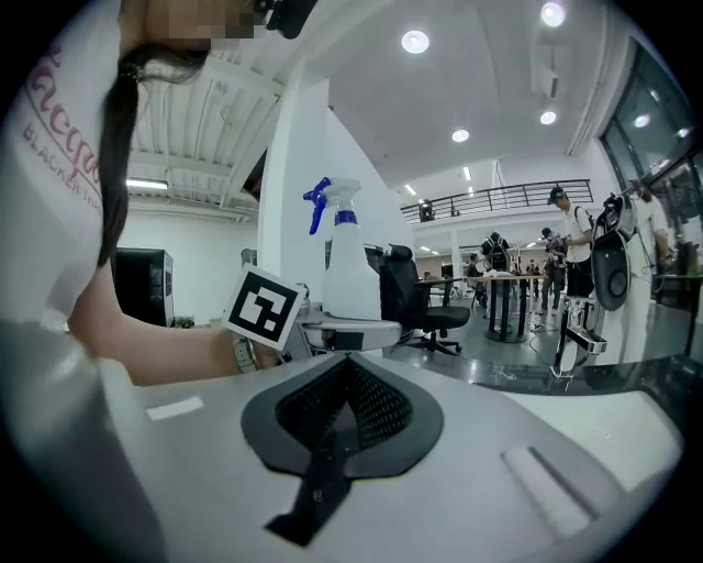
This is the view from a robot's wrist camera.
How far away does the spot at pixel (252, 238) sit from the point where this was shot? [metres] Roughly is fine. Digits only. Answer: 3.6
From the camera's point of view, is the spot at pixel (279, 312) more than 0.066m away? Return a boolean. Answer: True
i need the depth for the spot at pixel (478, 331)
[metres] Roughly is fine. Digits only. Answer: 2.0
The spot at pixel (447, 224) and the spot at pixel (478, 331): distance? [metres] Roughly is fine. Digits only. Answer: 4.1
